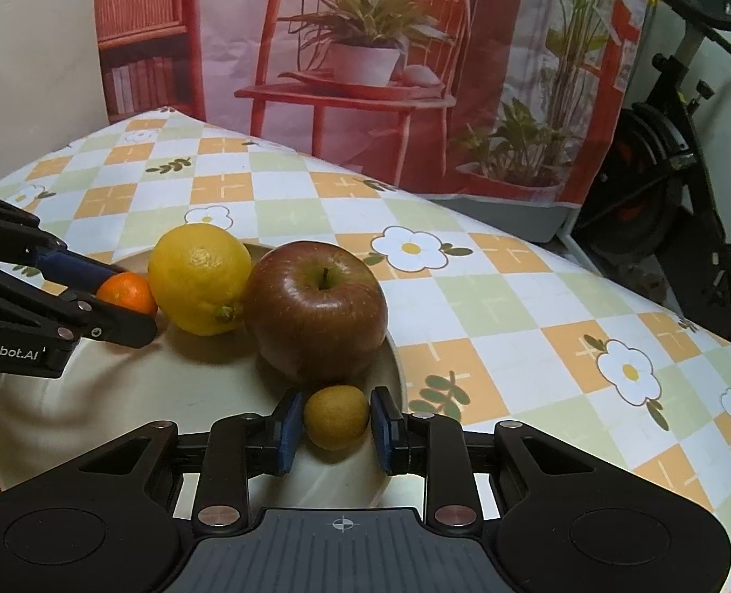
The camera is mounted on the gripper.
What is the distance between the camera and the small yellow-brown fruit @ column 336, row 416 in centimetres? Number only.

14.1

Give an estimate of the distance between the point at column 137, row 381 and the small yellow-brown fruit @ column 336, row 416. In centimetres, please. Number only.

10.8

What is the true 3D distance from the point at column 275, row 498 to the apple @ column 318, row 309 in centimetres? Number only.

7.9

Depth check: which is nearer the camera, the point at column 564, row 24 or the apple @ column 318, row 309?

apple @ column 318, row 309

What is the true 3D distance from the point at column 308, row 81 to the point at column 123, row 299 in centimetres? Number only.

68.3

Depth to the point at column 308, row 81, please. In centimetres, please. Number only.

71.0

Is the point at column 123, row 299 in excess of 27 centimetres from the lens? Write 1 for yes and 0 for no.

0

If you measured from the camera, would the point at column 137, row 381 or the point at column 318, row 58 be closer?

point at column 137, row 381

